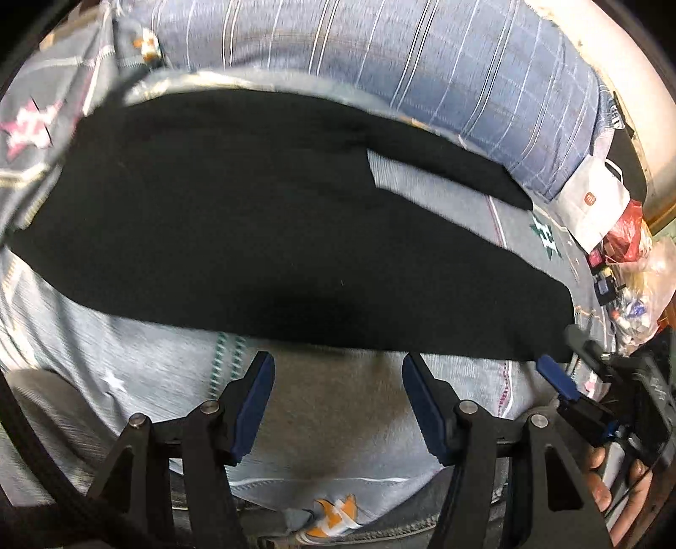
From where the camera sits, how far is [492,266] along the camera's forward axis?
20.9 cm

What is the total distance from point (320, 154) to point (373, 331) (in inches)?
5.53

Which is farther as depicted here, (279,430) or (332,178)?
(332,178)

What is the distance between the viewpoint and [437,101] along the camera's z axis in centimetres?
36.7

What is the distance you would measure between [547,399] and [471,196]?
24.5 cm

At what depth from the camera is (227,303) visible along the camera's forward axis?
0.435 feet

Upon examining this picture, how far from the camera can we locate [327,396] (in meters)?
0.139

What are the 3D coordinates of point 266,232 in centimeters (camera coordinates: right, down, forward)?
(-4.2, -3.4, 14.7)

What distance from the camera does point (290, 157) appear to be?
0.175m

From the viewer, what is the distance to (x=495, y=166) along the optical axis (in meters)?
0.319

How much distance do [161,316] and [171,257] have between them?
34 mm

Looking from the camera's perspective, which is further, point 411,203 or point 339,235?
point 411,203

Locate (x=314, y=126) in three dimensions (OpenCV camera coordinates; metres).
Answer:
(-0.020, -0.144, 0.197)

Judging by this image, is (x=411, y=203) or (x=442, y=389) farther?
(x=411, y=203)

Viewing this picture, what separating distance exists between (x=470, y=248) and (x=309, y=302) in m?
0.151

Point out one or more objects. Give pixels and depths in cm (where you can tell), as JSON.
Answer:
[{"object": "blue plaid duvet", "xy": [444, 76]}, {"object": "grey star-print bedding", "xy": [338, 422], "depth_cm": 13.5}]

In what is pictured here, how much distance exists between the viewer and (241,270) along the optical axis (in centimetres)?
13.7

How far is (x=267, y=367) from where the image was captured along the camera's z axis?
0.336 feet
